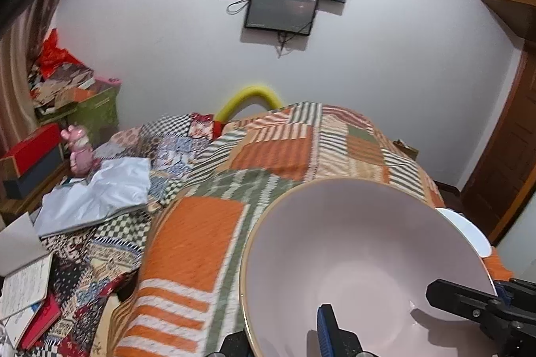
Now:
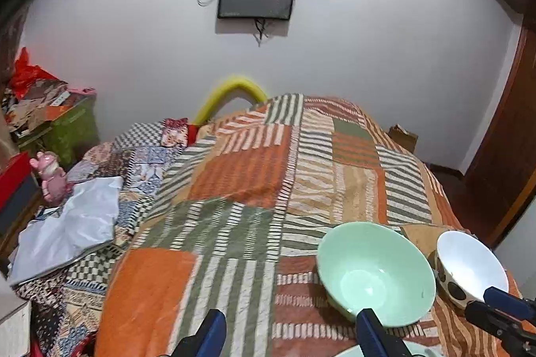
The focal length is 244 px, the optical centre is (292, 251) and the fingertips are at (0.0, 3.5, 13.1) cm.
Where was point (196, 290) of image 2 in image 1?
[246, 225]
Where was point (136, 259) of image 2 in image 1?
[188, 204]
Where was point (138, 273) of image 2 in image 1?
[191, 213]
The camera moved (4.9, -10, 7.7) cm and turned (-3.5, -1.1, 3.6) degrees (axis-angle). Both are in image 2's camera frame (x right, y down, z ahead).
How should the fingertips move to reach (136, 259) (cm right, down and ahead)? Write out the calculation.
In image 1: (188, 204)
Lens distortion: too large to triangulate
Depth by eye ~ 28.5 cm
Right of the camera ~ -21.4 cm
Down from the camera ~ 1.1 cm
From the fingertips = (right, down, depth) - fingertips = (-21.4, 1.1, 28.5) - (0.0, 3.5, 13.1) = (-21.4, -2.4, 15.4) cm
Between the fingers? no
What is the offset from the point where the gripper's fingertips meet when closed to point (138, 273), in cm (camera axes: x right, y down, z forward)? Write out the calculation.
In image 1: (191, 213)
Lens distortion: too large to triangulate
Depth by eye ~ 27.0 cm
Right of the camera ~ -20.0 cm
Down from the camera ~ 2.8 cm
From the fingertips = (right, down, depth) - fingertips = (-20.0, 2.8, 27.0) - (0.0, 3.5, 13.1) = (-20.0, -0.7, 13.9) cm
Between the fingers? no
